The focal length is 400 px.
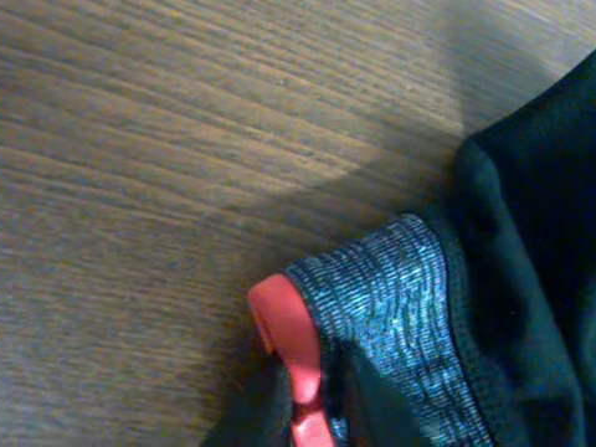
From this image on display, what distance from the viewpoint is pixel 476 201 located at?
0.11 meters

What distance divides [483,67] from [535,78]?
2.3 cm

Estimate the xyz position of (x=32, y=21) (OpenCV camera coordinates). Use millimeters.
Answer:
(-63, -48, 99)

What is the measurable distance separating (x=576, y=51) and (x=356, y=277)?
0.13 m

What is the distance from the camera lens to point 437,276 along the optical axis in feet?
0.32

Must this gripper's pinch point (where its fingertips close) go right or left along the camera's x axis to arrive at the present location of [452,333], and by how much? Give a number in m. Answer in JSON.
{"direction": "right", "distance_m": 0.034}

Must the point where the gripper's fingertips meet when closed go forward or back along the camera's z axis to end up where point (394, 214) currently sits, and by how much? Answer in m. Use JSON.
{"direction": "forward", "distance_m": 0.021}

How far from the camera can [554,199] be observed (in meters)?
0.11

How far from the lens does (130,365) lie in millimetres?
93

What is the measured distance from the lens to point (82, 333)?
92 millimetres

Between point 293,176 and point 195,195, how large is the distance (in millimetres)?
26

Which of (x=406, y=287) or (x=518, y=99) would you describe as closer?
(x=406, y=287)

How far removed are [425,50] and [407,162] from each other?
1.54 inches

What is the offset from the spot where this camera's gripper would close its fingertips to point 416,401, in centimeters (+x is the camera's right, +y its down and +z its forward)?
(2.5, 1.0, 0.3)

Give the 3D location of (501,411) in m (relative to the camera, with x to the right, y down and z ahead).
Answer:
(0.051, 0.047, 0.098)

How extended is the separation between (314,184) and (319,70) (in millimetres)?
34

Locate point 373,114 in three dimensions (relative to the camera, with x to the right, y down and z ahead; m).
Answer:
(0.023, -0.032, 0.119)

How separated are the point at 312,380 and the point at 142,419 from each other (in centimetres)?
4.0

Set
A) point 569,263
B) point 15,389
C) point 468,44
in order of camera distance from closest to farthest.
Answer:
1. point 15,389
2. point 569,263
3. point 468,44

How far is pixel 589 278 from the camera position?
0.11 metres

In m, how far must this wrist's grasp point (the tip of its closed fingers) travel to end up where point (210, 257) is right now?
0.04

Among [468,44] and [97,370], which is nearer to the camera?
[97,370]

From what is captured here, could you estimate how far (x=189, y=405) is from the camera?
3.75 inches

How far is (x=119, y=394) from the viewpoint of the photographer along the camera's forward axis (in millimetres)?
92

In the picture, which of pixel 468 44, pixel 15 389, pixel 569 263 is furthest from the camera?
pixel 468 44

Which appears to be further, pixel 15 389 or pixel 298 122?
pixel 298 122

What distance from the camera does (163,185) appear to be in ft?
0.33
